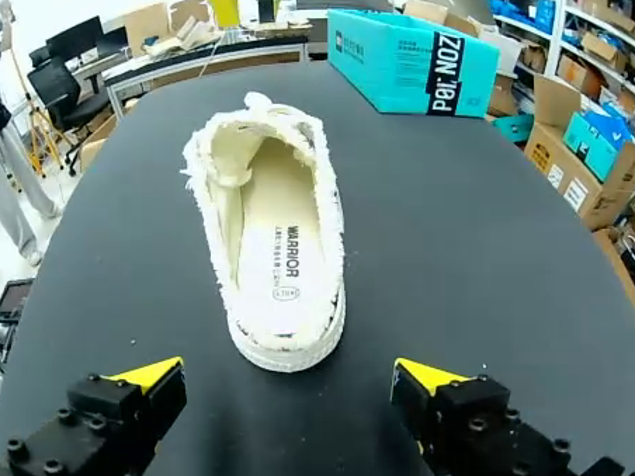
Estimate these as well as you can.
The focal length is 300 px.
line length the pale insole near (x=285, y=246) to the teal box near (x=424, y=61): 36.6 cm
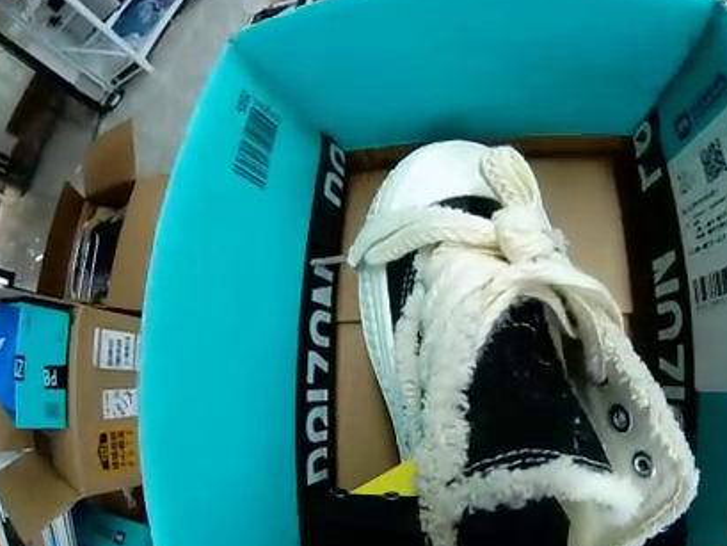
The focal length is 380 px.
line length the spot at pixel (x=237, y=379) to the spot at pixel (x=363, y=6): 15.7 cm
